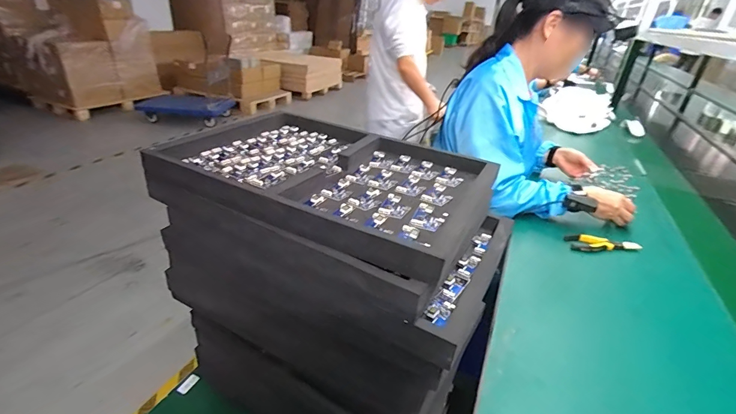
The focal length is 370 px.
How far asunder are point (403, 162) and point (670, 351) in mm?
509

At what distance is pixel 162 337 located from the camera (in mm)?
1356

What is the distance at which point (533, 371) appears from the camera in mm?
521

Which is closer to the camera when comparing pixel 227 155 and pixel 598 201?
pixel 227 155

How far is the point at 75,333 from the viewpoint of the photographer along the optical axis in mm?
1278

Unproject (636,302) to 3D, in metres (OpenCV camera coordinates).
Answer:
(0.487, 0.174, 0.671)

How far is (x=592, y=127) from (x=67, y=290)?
220.7 cm

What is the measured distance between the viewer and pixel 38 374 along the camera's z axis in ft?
3.905

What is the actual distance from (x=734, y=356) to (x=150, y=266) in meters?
1.865

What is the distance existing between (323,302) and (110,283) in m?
1.491

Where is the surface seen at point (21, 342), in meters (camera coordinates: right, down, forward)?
(-1.166, 0.455, 1.242)

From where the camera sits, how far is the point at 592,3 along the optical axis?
31.47 inches

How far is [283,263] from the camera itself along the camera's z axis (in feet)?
1.442

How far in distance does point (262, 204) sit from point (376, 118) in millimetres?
1353

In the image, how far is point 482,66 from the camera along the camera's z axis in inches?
36.47

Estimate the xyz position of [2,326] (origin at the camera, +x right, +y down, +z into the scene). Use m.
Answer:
(-1.275, 0.416, 1.288)

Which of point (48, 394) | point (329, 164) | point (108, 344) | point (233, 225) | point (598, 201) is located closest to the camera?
point (233, 225)

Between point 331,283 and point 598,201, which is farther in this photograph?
point 598,201

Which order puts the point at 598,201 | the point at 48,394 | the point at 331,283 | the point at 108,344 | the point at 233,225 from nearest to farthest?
1. the point at 331,283
2. the point at 233,225
3. the point at 598,201
4. the point at 48,394
5. the point at 108,344

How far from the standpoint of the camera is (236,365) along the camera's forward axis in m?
0.641

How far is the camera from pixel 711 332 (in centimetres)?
60.9

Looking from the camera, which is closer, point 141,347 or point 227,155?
point 227,155

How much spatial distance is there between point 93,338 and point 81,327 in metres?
0.060
